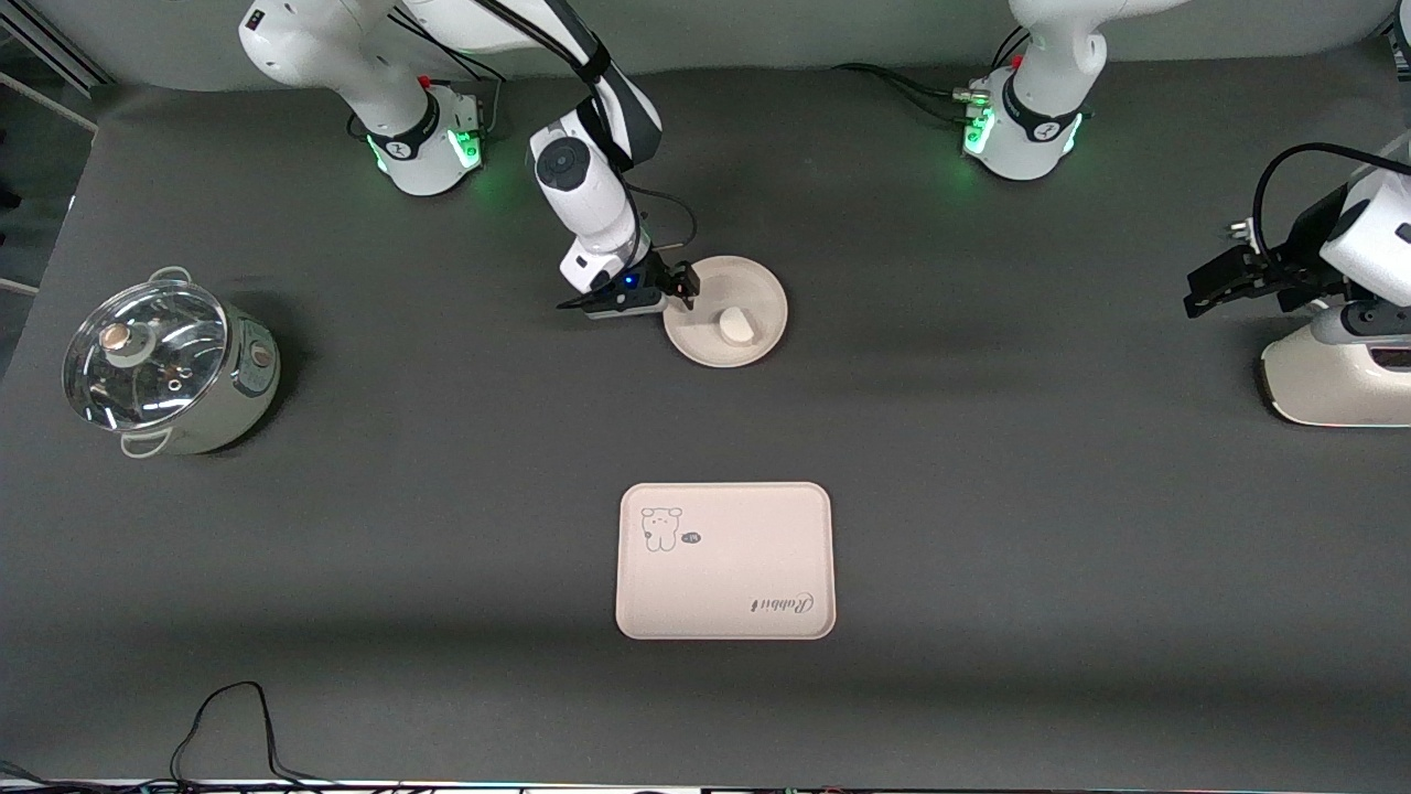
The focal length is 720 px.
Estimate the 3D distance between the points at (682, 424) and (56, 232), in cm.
122.2
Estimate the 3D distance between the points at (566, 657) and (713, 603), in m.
0.22
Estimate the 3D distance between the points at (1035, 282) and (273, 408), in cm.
122.9
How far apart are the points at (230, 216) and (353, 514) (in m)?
0.62
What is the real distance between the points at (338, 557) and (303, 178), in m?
0.70
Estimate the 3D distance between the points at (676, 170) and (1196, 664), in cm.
107.1
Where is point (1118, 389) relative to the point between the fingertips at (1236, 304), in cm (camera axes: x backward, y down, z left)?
-40.6, 7.6, -12.1
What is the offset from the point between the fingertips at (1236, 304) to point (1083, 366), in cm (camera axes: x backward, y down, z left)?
-42.2, 4.0, -7.7
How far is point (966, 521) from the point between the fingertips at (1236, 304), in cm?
45.6
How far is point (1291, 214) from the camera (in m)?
1.18
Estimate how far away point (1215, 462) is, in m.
1.04
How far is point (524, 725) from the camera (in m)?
0.96
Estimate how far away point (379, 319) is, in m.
1.19
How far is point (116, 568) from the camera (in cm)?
106.3
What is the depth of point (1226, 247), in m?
1.16
